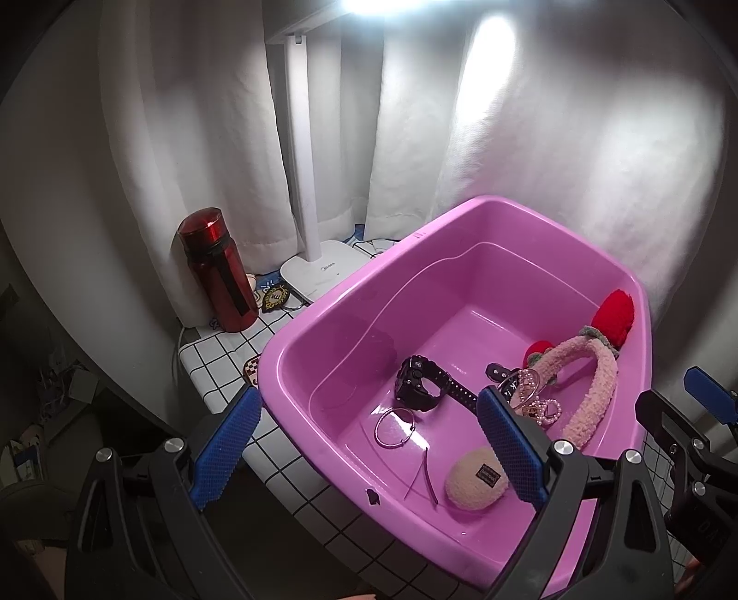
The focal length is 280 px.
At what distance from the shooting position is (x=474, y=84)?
0.689 ft

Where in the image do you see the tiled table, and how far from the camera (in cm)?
(217, 355), 36.9 cm

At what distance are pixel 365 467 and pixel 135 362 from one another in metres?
0.438

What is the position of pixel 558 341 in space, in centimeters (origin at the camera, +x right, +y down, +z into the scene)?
(27.6, 4.7, 34.6)

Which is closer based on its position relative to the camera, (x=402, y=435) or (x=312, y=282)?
(x=402, y=435)

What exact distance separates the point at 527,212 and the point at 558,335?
0.595 feet

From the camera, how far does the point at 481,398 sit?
4.14 inches

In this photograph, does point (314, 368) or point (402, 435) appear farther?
point (402, 435)

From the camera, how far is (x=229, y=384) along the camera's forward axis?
339 millimetres

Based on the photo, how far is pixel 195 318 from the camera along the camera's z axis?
38.9cm

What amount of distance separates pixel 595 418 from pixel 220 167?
1.749 feet

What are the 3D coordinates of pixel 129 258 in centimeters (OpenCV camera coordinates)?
(-35.2, -7.5, 29.8)

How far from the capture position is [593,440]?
16.2 centimetres

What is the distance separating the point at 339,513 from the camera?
0.783 ft

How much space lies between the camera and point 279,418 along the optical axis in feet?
0.453

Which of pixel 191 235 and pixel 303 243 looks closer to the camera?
pixel 191 235

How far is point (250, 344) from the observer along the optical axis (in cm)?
39.1

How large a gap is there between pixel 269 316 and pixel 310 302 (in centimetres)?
7.1
